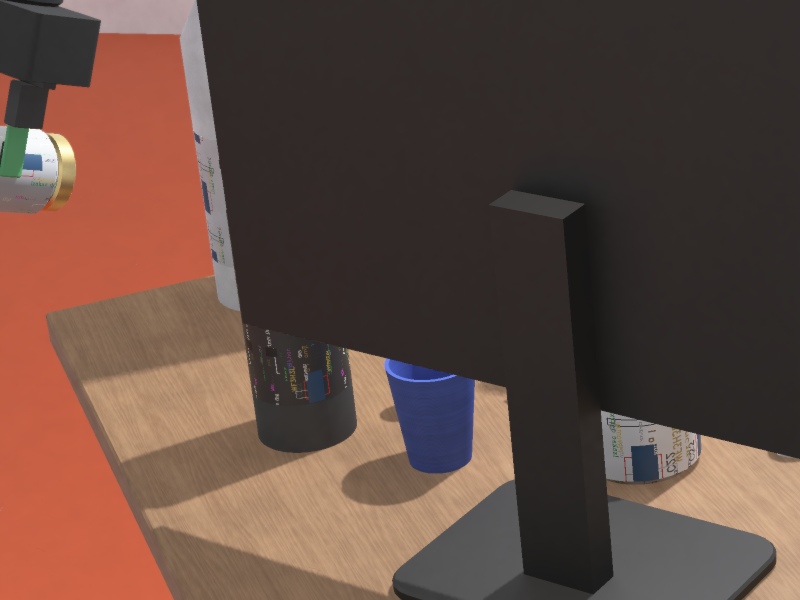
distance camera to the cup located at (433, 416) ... 1.83m
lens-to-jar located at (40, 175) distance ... 1.83m
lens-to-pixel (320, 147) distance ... 1.69m
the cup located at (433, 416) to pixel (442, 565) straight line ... 0.14m
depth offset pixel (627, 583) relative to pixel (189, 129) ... -3.35m
